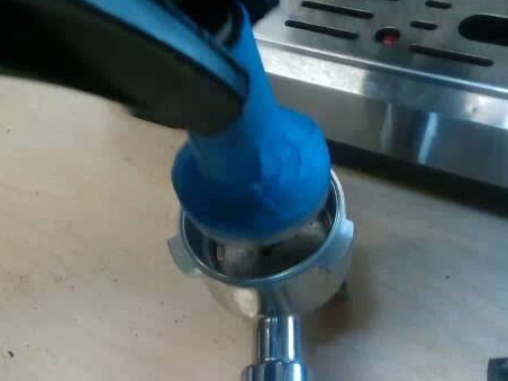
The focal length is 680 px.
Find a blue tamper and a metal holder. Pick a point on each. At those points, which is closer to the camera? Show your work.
Blue tamper: pixel (254, 178), depth ≈ 19.7 cm
Metal holder: pixel (264, 282), depth ≈ 22.4 cm
Depths: 19.7 < 22.4
Answer: blue tamper
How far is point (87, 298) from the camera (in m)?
0.312
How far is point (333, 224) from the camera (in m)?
0.232
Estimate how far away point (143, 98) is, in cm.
16.1
